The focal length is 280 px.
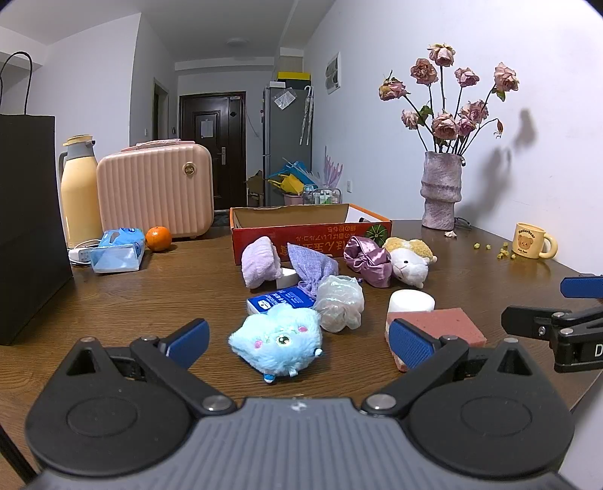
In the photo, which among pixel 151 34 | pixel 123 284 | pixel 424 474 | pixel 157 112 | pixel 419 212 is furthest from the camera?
pixel 157 112

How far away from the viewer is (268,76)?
166.42 inches

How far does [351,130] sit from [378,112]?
46.1 cm

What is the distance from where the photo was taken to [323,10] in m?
2.114

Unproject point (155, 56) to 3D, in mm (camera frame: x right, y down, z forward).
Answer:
(-1867, -2526, 2634)

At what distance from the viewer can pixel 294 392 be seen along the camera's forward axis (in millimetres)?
234

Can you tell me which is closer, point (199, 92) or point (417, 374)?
point (417, 374)

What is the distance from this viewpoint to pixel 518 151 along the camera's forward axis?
2.119ft

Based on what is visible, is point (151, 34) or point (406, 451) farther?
point (151, 34)

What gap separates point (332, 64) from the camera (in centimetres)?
217.0

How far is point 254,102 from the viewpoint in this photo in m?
4.422

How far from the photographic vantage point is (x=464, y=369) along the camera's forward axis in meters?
0.082

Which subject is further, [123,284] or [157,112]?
[157,112]

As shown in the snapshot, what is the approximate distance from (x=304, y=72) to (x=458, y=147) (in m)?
3.279

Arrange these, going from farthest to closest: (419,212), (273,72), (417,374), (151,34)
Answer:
(273,72)
(151,34)
(419,212)
(417,374)

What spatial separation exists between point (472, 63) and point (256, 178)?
13.313ft

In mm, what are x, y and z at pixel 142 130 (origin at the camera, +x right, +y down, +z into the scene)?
(-1803, -1386, 2647)

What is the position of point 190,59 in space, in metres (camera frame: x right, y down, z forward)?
(-1.823, -3.211, 3.655)

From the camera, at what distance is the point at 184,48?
10.396ft

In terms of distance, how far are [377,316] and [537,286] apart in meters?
0.383

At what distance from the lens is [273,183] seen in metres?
3.038

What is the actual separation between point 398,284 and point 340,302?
19.1cm

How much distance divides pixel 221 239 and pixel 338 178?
73.64 inches
